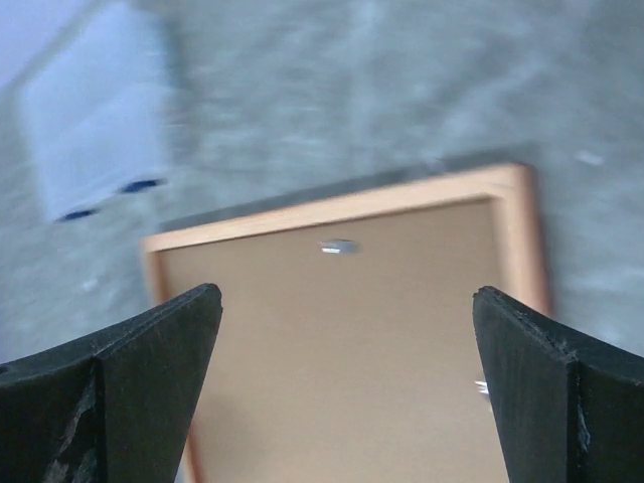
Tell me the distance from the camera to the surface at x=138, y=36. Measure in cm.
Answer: I'd estimate 35.7 cm.
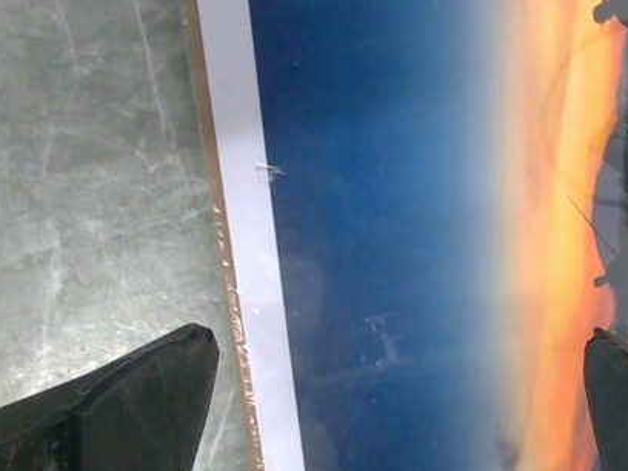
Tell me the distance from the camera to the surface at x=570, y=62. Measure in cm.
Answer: I'd estimate 26.1 cm.
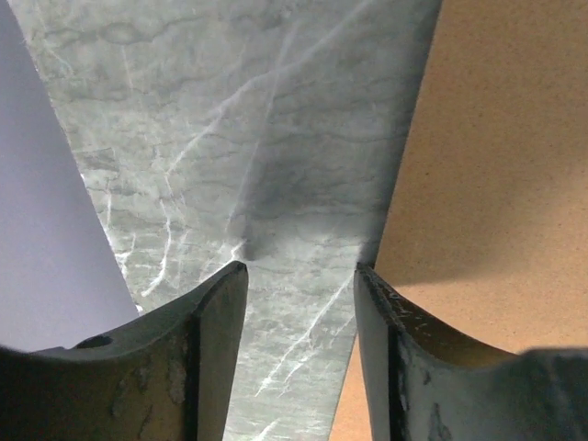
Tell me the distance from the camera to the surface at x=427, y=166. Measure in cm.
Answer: I'd estimate 11.6 cm.
